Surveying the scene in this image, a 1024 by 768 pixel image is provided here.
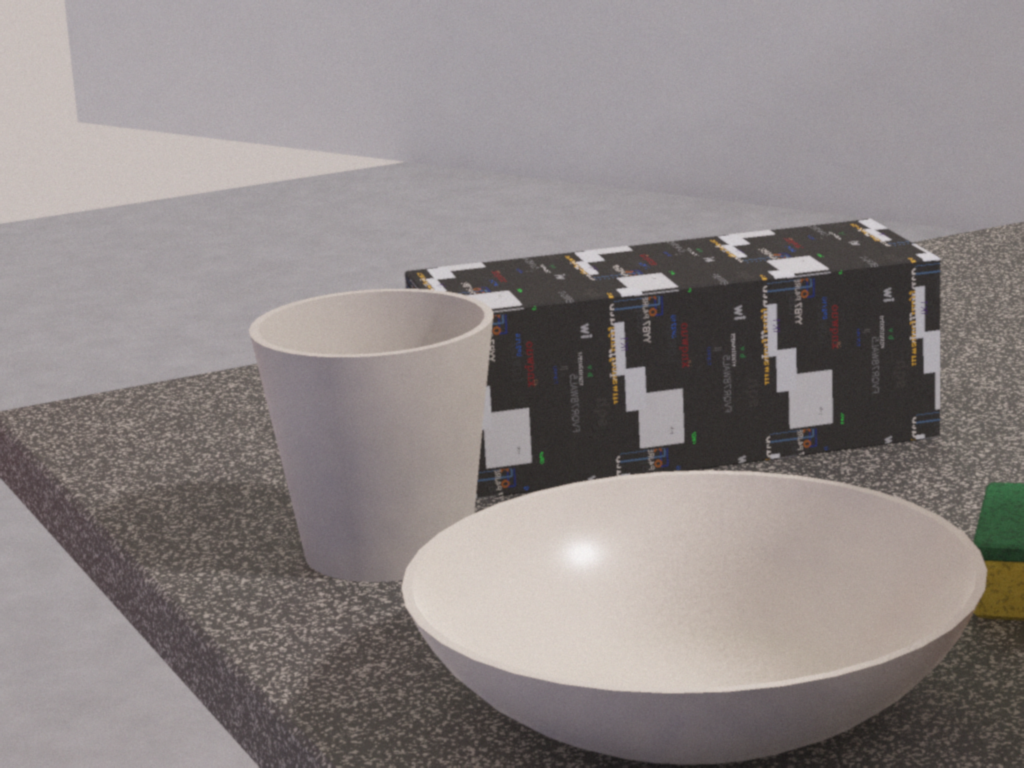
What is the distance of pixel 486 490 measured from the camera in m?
0.89

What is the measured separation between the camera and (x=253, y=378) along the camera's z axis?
3.467 ft

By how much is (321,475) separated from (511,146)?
4.56m

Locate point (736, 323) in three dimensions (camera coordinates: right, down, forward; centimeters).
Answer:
(8.5, -2.3, 89.7)

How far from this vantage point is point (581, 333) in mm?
883

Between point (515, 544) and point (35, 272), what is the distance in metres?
4.09

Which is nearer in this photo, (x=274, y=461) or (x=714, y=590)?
(x=714, y=590)

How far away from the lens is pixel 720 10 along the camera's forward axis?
15.993 ft

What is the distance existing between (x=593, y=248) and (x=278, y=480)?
12.346 feet

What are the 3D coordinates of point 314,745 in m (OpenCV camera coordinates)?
(-0.059, 0.107, 0.700)

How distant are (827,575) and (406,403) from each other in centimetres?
15.1

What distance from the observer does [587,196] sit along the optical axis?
5102mm

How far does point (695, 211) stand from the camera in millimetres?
4918

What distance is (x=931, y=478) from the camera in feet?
2.91

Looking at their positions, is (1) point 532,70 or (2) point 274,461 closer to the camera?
(2) point 274,461

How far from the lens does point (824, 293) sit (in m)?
0.90

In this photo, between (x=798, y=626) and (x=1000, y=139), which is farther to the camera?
(x=1000, y=139)
